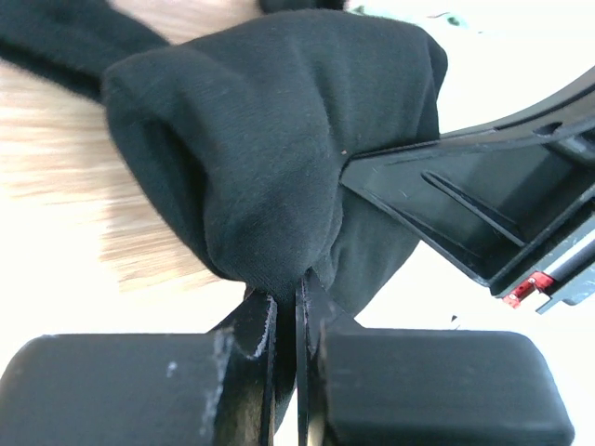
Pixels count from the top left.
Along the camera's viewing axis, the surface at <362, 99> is 6 inches out.
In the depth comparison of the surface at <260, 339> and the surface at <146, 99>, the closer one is the surface at <260, 339>.
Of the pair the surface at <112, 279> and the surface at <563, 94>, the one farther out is the surface at <112, 279>.
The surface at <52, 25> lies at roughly 5 inches from the camera.
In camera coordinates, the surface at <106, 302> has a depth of 8 inches.
